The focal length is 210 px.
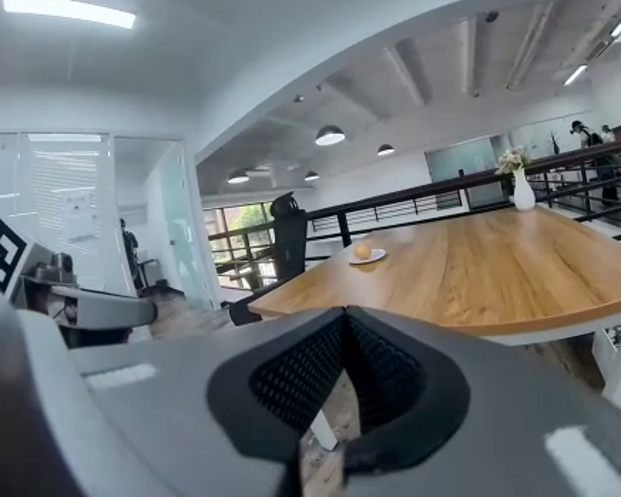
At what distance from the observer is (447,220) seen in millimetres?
1051

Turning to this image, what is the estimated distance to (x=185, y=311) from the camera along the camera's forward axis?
3.207 m

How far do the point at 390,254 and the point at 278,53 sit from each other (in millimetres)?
2104

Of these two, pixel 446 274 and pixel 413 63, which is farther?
pixel 413 63

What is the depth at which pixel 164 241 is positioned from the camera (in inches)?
161.99

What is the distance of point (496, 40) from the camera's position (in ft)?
5.889

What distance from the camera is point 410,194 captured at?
1.252m

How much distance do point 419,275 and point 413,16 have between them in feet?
5.410

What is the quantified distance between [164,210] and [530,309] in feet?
13.974

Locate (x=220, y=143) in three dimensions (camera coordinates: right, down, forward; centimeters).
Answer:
(-123.7, -132.5, 254.5)

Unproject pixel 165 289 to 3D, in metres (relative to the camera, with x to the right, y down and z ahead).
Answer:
(-3.306, 1.048, 4.681)

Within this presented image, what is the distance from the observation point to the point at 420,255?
26.68 inches

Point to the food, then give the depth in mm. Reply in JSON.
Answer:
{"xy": [361, 252], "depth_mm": 802}

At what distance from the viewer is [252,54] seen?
1732mm

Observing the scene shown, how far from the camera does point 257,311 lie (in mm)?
649

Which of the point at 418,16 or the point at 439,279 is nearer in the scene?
the point at 439,279

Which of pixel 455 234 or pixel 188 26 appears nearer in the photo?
pixel 455 234

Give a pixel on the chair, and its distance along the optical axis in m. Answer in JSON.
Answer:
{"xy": [288, 247], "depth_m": 1.567}

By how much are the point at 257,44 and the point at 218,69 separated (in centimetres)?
80.7
